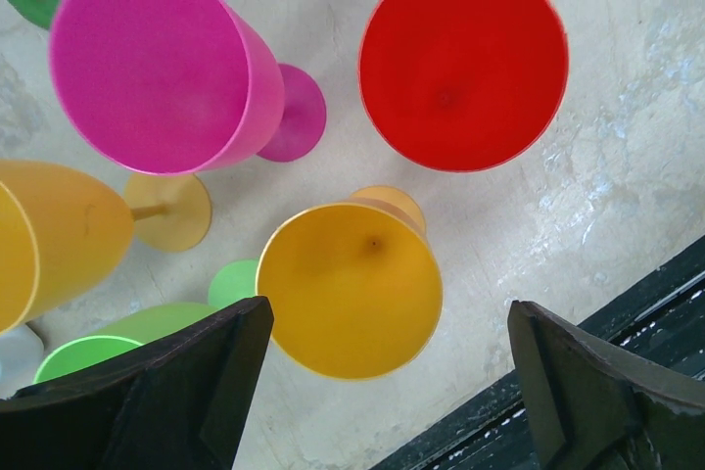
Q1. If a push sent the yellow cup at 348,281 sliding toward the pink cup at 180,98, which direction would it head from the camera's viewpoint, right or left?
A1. Left

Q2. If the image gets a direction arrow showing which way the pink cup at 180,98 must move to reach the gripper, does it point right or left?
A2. Right

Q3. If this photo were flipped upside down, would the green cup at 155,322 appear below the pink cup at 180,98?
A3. No

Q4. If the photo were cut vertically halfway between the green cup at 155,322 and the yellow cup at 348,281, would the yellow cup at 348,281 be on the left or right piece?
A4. Right

